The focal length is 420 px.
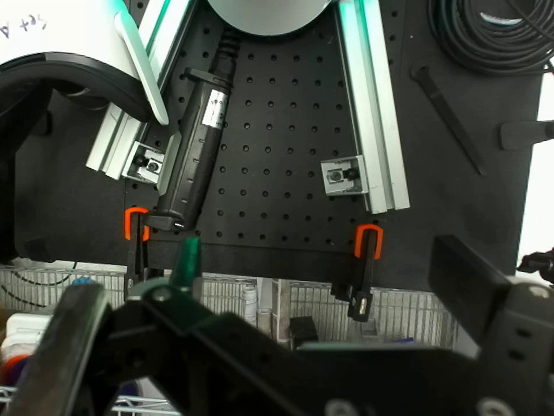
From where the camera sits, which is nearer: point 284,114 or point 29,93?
point 29,93

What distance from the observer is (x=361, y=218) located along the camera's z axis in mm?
493

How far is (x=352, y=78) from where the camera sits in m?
0.44

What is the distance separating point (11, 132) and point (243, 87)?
243mm

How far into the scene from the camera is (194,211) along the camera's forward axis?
18.40 inches

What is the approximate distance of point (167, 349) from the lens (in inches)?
4.45

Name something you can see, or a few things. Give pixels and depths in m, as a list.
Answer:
- tabletop (271, 208): 0.490 m
- white headset (46, 34): 0.320 m

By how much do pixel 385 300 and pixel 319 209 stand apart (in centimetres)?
81.0

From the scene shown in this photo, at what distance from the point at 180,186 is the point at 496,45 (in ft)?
1.18

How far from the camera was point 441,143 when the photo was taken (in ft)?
1.61

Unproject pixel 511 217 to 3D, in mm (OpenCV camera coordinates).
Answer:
(262, 11, 500)

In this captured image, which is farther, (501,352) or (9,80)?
(9,80)

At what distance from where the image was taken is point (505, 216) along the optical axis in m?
0.50

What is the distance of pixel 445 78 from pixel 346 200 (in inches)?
6.71

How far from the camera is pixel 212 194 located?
0.49 meters

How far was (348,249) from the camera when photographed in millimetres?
497

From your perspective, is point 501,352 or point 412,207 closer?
point 501,352

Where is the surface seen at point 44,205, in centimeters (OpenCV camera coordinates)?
(-28.7, -0.3, 50.1)
